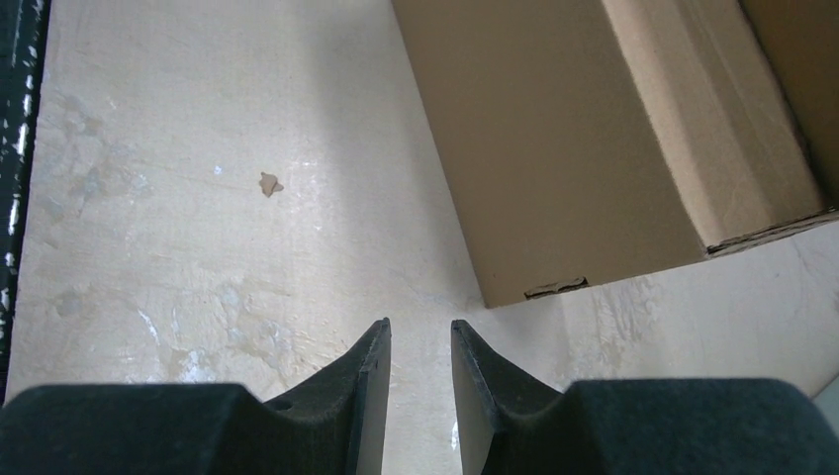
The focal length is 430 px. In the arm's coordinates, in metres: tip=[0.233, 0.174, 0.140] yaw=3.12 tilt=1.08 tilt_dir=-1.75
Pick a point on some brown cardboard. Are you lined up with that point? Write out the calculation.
Brown cardboard: pixel (796, 25)
Going straight down, the gripper lands at: (362, 334)
Offset right in the picture ≈ 0.111 m
Offset up in the picture ≈ 0.095 m
Picture right, in the arm's axes = (cos(yaw), sin(yaw)) = (cos(3.12), sin(3.12)) = (-1.000, 0.022)
Picture up, in the arm's axes = (-sin(yaw), cos(yaw)) = (-0.022, -1.000)
Move = offset right × picture right + offset up × picture up = 0.111 × (-1.000, 0.022) + 0.095 × (-0.022, -1.000) = (-0.113, -0.093) m
Goal = tip + move = (0.233, 0.174) + (-0.113, -0.093) = (0.120, 0.081) m
Length of the move = √((-0.113)² + (-0.093)²) = 0.146 m
Lined up (within 0.02 m)? 0.146 ≥ 0.02, so no
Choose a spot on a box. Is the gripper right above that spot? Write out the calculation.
Box: pixel (627, 170)
Going straight down, the gripper lands at: (362, 334)
Offset right in the picture ≈ 0.065 m
Offset up in the picture ≈ 0.050 m
Picture right, in the arm's axes = (cos(yaw), sin(yaw)) = (cos(3.12), sin(3.12)) = (-1.000, 0.022)
Picture up, in the arm's axes = (-sin(yaw), cos(yaw)) = (-0.022, -1.000)
Move = offset right × picture right + offset up × picture up = 0.065 × (-1.000, 0.022) + 0.050 × (-0.022, -1.000) = (-0.066, -0.049) m
Goal = tip + move = (0.233, 0.174) + (-0.066, -0.049) = (0.167, 0.125) m
Length of the move = √((-0.066)² + (-0.049)²) = 0.082 m
Lined up (within 0.02 m)? 0.082 ≥ 0.02, so no
